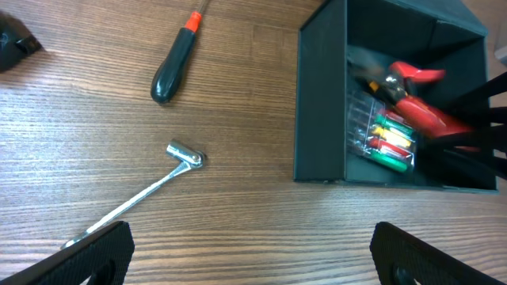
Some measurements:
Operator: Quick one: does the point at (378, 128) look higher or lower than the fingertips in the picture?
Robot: The point at (378, 128) is higher in the picture.
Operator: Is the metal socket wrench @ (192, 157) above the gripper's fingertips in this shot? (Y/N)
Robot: Y.
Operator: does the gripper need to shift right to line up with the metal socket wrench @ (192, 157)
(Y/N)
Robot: N
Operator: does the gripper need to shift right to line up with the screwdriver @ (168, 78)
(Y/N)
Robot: N
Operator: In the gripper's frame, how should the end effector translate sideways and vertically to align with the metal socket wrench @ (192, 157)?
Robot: Move the gripper 5.4 centimeters left and 4.0 centimeters down.
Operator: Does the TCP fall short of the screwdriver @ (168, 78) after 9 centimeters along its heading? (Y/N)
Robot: Y
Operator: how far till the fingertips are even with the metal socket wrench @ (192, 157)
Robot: Around 12.9 centimeters forward.
